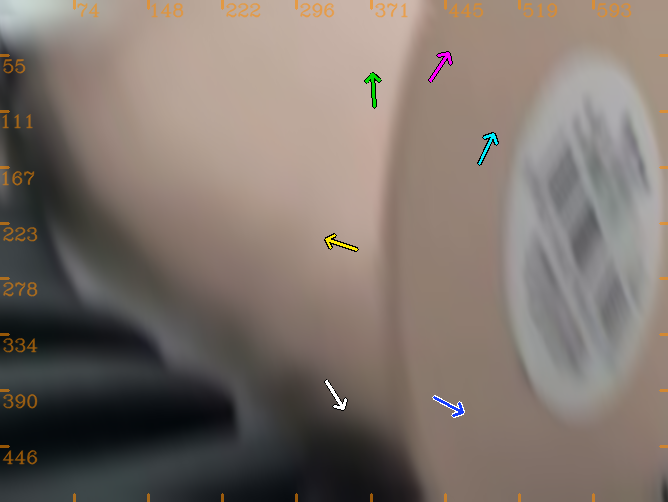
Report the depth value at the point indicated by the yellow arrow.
The point indicated by the yellow arrow has a depth from the camera of 2.6 inches.

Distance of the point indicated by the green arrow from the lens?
In this image, the depth of the point indicated by the green arrow is roughly 2.5 inches.

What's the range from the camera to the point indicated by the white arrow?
The camera sees the point indicated by the white arrow at a depth of 2.6 inches.

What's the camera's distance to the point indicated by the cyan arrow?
The camera depth at the point indicated by the cyan arrow is 2.7 inches.

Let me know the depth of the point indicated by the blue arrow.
The point indicated by the blue arrow appears at a camera distance of 2.6 inches.

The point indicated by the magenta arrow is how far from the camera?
The image puts the point indicated by the magenta arrow at a depth of 2.5 inches.

